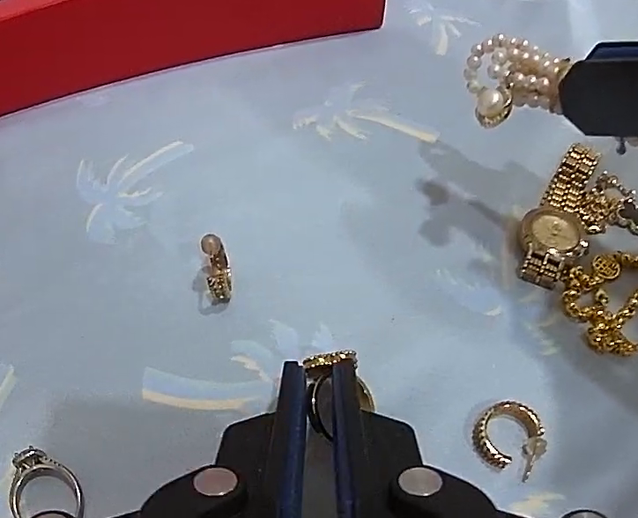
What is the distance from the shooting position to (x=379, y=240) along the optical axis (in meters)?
0.17

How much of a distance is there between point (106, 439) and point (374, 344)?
0.07 m

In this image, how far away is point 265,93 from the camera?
8.39 inches

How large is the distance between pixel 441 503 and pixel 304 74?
189 mm

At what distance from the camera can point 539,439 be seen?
12.4 centimetres

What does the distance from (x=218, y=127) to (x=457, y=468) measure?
14.7 centimetres

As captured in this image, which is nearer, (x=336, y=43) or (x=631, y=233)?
(x=631, y=233)

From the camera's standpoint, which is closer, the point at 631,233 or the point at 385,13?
the point at 631,233

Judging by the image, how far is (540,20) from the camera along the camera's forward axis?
0.840 ft

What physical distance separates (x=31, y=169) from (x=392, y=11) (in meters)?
0.19

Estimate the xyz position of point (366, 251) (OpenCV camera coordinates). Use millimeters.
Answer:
(14, -2, 163)

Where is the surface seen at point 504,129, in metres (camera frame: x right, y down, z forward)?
(0.072, -0.050, 0.199)

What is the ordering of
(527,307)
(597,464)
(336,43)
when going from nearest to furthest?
(597,464) → (527,307) → (336,43)

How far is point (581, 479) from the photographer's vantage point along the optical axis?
0.382ft

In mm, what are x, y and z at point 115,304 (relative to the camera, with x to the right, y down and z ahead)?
(-59, 14, 151)

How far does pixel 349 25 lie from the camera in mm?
239

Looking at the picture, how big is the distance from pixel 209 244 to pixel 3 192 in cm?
9.9

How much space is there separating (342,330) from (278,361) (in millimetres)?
19

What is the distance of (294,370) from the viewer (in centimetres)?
11.7

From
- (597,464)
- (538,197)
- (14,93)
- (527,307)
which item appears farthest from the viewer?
(14,93)

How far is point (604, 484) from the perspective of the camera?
0.12m

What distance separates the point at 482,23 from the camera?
255 millimetres

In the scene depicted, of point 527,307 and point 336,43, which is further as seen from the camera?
point 336,43
